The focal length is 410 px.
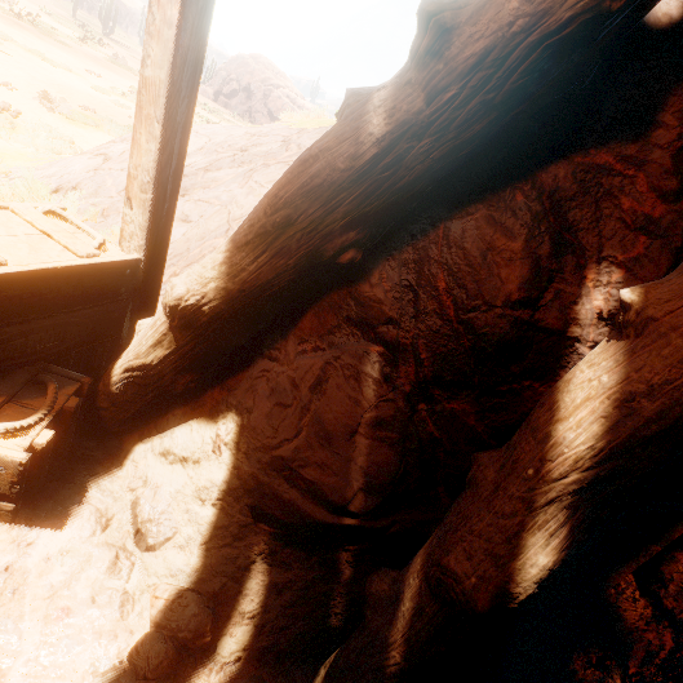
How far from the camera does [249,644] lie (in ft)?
6.50

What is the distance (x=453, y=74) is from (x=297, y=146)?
4.14 m

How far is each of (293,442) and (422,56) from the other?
1.60 metres

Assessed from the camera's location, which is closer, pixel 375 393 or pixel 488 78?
pixel 488 78

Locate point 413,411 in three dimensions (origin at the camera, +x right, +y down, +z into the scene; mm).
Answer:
(306, 296, 1741)

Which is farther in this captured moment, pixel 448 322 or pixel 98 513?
pixel 98 513

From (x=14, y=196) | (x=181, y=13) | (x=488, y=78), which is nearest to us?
(x=488, y=78)

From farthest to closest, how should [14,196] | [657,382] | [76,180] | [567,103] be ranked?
[76,180] → [14,196] → [567,103] → [657,382]

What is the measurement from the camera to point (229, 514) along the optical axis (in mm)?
2040

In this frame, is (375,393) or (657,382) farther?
(375,393)

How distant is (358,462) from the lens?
6.21 feet

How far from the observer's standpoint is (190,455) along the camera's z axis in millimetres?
2246

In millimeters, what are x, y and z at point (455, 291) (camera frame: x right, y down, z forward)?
(436, -192, 1590)

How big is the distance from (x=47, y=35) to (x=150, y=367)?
27319mm

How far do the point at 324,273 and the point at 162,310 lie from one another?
87cm

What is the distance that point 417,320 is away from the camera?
5.46 ft

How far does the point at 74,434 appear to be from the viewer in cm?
249

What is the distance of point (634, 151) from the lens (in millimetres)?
1332

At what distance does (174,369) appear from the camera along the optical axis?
7.17 feet

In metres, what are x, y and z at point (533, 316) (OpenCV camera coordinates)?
(0.69, -0.09, 1.48)

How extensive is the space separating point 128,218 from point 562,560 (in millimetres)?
2718

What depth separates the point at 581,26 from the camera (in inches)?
43.8

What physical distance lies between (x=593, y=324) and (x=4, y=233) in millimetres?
2666
